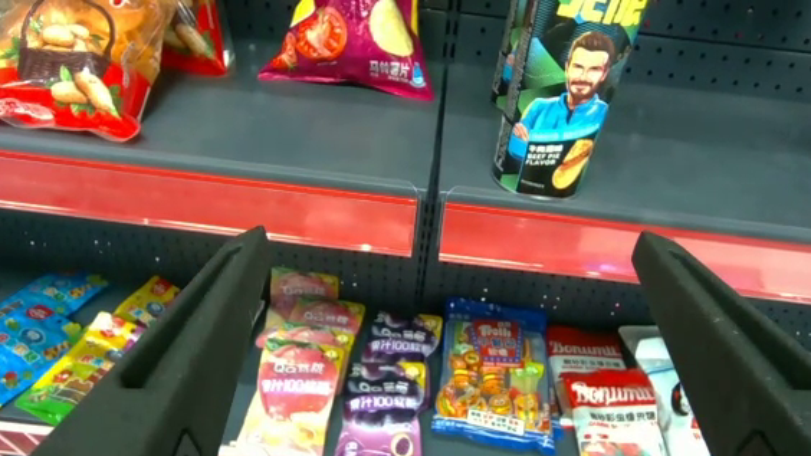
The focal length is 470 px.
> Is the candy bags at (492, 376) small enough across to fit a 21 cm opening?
Yes.
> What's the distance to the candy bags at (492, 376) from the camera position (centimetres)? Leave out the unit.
65.9
